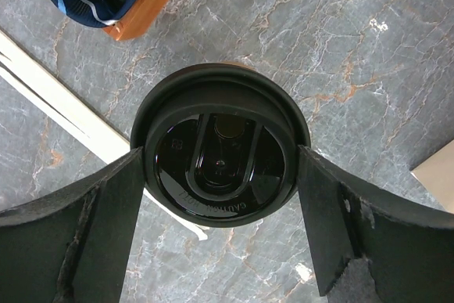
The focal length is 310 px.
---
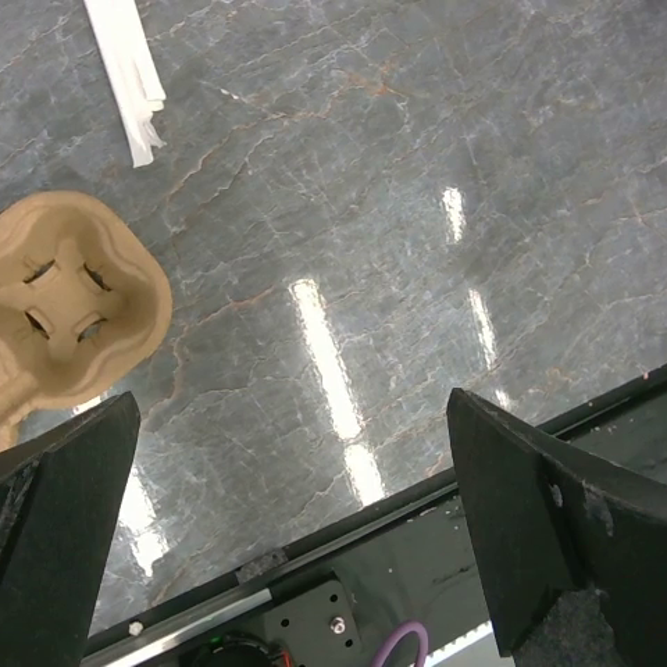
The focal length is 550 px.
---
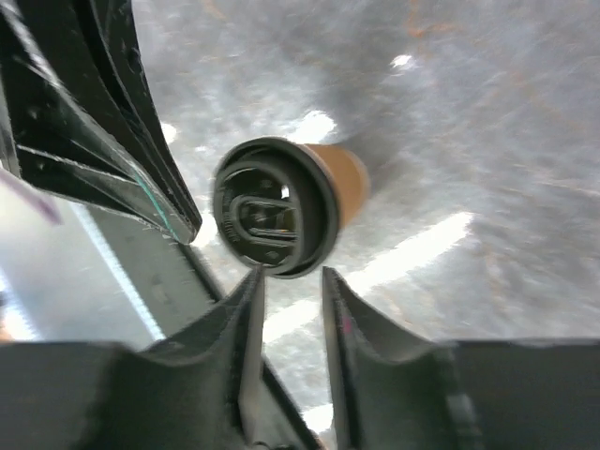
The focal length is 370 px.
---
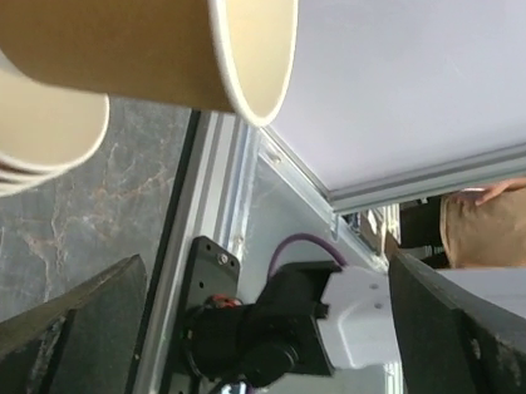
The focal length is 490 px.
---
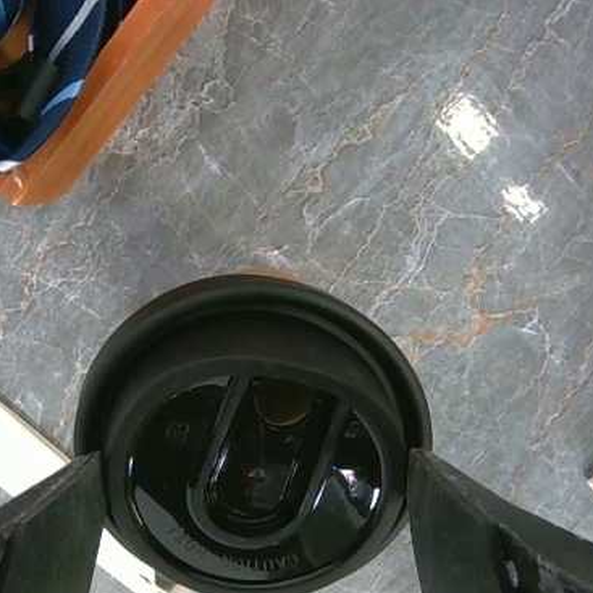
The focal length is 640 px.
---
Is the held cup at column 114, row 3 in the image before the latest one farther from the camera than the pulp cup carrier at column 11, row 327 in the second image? No
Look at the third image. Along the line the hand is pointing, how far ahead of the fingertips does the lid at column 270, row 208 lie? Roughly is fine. 7 cm
